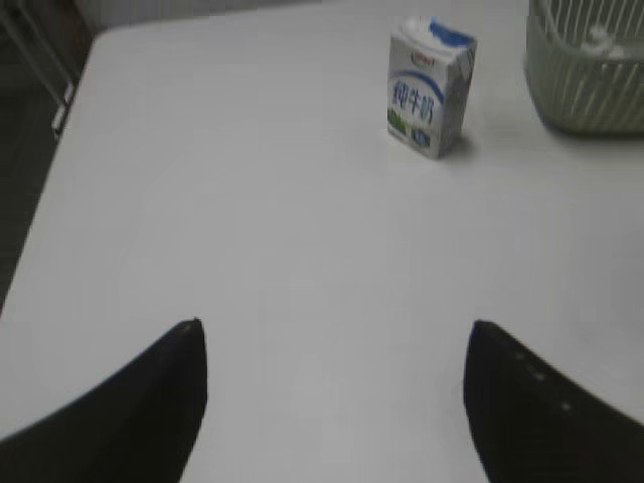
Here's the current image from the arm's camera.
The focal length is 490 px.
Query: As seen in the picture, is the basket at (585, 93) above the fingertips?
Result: yes
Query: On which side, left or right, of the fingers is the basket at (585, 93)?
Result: right
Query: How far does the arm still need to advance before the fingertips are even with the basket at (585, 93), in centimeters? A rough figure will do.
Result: 34 centimeters
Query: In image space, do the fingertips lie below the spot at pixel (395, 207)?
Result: yes
